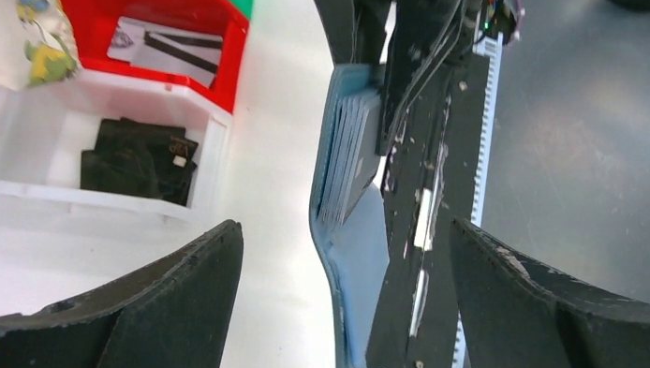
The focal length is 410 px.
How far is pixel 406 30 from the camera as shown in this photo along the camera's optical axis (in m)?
0.156

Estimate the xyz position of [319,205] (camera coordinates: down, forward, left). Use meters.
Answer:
(0.009, 0.176, 0.002)

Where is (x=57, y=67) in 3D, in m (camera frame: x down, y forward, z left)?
(-0.081, 0.291, 0.186)

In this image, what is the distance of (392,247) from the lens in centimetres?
45.6

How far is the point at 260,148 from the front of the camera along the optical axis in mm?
462

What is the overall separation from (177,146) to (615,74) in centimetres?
63.5

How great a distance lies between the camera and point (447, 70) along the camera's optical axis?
1.748ft

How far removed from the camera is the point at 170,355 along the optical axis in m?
0.093

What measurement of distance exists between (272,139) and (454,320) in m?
0.288

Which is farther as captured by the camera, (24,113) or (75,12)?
(75,12)

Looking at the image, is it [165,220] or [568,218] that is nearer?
[165,220]

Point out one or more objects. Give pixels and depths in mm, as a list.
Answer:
- red bin (228, 54): 437 mm
- white bin (212, 153): 412 mm
- pale card (167, 45): 468 mm
- black credit cards (139, 162): 425 mm

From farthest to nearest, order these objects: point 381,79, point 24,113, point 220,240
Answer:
1. point 24,113
2. point 381,79
3. point 220,240

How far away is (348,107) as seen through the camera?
0.544 ft

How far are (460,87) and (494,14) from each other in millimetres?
140

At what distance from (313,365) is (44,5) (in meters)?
0.377

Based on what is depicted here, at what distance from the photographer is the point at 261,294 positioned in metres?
0.421

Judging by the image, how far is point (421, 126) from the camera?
1.653 feet
